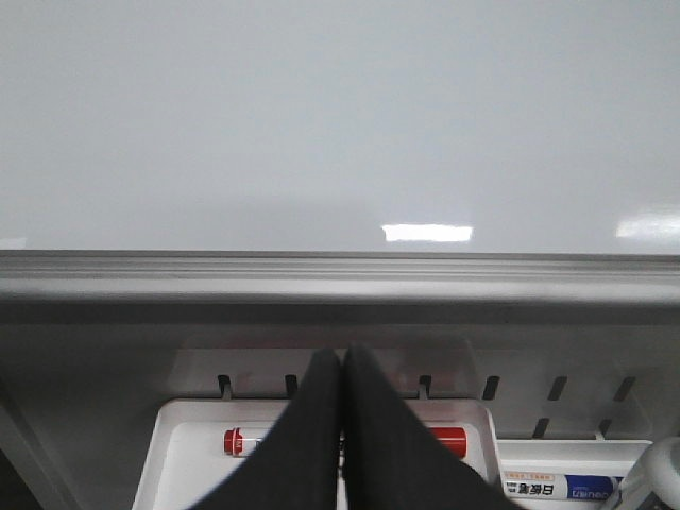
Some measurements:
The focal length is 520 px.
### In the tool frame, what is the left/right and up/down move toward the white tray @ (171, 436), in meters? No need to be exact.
Left: 0.10 meters and down: 0.15 meters.

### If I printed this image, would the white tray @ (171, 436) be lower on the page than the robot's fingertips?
Yes.

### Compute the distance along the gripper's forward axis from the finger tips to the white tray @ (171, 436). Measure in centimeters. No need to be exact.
16 centimeters.

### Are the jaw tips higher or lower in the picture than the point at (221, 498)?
Higher.

